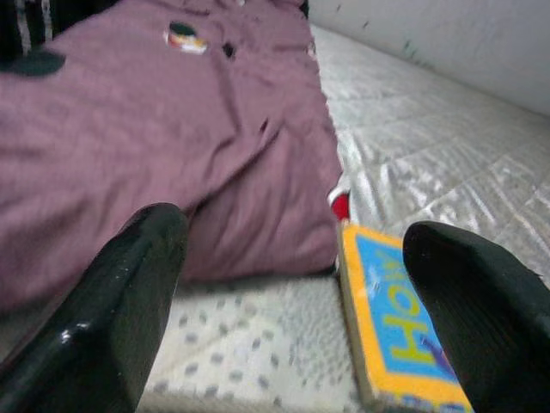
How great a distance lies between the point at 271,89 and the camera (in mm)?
550

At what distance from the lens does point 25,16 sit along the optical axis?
36.74 inches

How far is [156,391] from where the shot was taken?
0.653ft

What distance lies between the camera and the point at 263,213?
24.8cm

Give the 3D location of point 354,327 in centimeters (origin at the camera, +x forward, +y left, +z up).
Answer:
(26.7, -5.9, -9.3)

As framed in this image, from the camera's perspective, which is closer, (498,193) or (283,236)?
(283,236)

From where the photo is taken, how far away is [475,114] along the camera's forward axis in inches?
42.03

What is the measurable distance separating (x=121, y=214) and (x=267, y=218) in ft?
0.33

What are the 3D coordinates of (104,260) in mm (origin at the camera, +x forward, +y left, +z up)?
(67, 33, -11)

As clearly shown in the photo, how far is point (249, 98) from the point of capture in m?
0.50

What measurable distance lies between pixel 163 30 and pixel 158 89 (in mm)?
260

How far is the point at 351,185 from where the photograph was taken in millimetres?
464

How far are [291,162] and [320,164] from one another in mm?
122

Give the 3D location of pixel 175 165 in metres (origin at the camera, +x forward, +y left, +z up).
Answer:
(0.214, 0.062, 0.024)

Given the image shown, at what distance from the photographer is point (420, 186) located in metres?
0.53

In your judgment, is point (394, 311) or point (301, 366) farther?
point (394, 311)

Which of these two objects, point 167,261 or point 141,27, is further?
point 141,27

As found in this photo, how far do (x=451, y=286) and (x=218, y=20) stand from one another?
0.83 metres

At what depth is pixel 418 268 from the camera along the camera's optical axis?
94mm

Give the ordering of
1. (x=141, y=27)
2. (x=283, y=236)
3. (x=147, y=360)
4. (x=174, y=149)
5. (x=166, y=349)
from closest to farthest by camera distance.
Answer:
1. (x=147, y=360)
2. (x=166, y=349)
3. (x=283, y=236)
4. (x=174, y=149)
5. (x=141, y=27)

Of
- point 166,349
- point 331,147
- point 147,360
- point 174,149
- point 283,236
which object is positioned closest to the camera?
point 147,360

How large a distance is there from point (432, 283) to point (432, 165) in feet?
1.92

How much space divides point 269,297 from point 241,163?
111 millimetres
